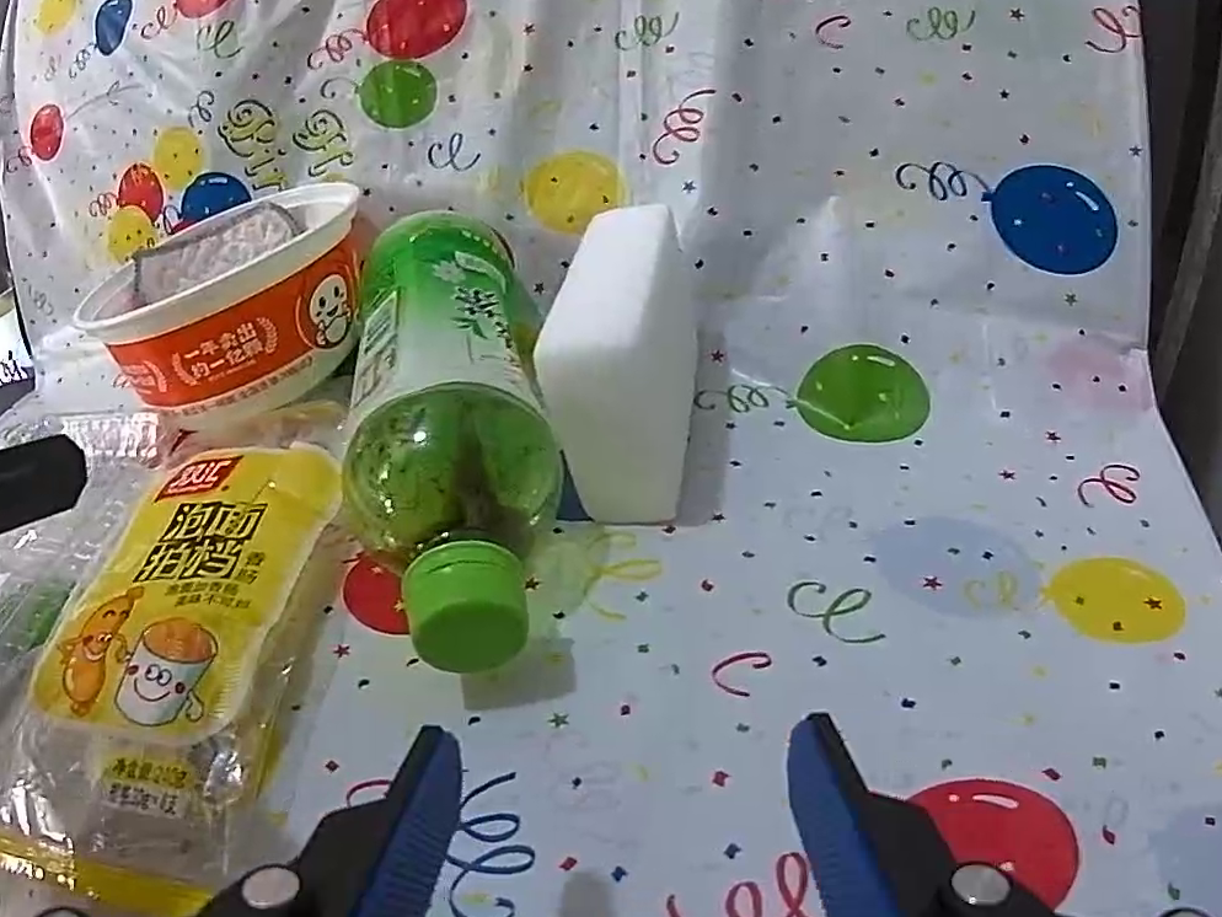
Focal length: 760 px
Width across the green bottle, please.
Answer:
6.2 centimeters
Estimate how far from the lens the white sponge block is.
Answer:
20.3 centimeters
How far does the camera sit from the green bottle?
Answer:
20.7 centimeters
